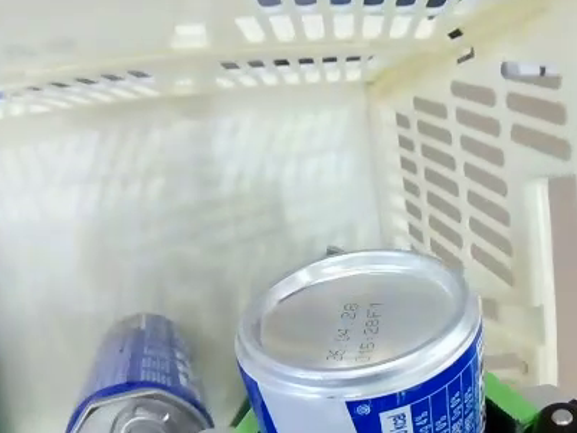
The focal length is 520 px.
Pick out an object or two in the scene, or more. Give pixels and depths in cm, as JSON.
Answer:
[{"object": "basket floor", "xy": [164, 243], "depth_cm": 27.3}]

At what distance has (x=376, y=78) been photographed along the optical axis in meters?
0.27

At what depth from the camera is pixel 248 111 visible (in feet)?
0.92

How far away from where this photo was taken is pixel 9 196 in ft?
0.84

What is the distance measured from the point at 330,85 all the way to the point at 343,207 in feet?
0.23

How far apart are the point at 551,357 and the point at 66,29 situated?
0.20 metres

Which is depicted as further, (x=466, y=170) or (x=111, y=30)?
(x=466, y=170)

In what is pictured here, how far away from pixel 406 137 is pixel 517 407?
0.18 metres

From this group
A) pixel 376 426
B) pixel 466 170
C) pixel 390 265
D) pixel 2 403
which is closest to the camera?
pixel 376 426

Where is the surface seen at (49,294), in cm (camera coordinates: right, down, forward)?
(-13.0, 4.2, 26.1)

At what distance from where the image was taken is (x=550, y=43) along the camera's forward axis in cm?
14.5

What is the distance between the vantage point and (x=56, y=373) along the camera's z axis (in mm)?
261

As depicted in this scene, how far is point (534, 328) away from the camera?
176 mm

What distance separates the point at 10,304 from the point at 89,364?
0.180ft

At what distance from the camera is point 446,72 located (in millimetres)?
212

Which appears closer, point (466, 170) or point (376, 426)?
point (376, 426)

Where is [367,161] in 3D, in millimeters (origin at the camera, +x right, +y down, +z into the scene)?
(45, -31, 294)

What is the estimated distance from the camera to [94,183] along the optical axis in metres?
0.27
